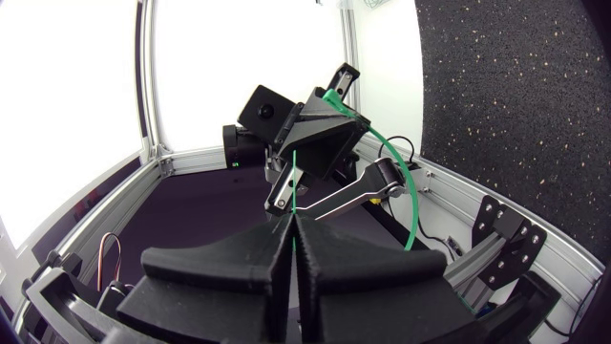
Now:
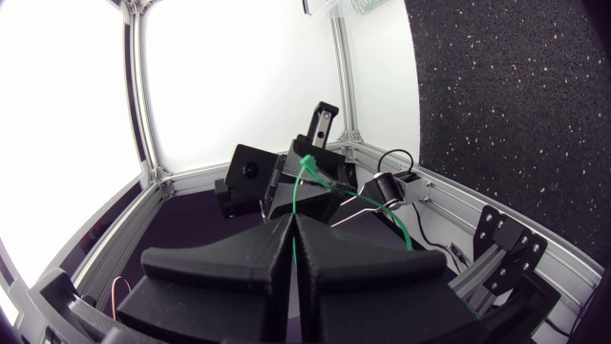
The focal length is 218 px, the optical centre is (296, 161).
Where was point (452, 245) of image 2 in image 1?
[449, 238]
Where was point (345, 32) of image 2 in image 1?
[354, 24]
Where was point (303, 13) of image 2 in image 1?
[314, 3]
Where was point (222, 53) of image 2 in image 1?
[232, 35]
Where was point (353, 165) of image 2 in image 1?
[354, 156]
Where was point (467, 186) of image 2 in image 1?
[467, 177]
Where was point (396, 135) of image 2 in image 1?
[398, 124]
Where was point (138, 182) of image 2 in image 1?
[138, 158]
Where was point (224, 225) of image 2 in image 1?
[220, 213]
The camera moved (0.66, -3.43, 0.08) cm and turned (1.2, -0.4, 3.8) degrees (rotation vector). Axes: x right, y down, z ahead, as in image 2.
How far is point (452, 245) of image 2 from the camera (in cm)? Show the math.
Match in image 1: (449, 238)
Lens distortion: too large to triangulate
Estimated depth ≈ 39.7 cm
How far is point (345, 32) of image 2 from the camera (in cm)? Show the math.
Match in image 1: (354, 24)
Lens distortion: too large to triangulate
Estimated depth ≈ 68.9 cm
